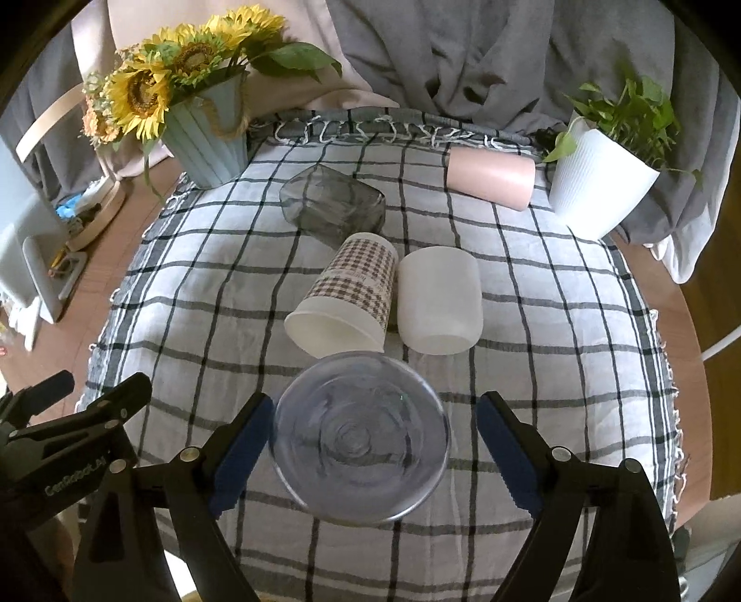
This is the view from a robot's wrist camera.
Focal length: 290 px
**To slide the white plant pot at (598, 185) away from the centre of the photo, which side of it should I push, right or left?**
left

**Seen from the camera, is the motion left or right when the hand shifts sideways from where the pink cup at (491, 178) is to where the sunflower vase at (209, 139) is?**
left

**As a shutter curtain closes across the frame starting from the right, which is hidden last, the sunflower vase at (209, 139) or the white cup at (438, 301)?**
the sunflower vase

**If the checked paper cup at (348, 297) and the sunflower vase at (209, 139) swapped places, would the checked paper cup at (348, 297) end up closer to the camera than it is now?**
no

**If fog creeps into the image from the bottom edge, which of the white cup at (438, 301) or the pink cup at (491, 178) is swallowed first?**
the white cup

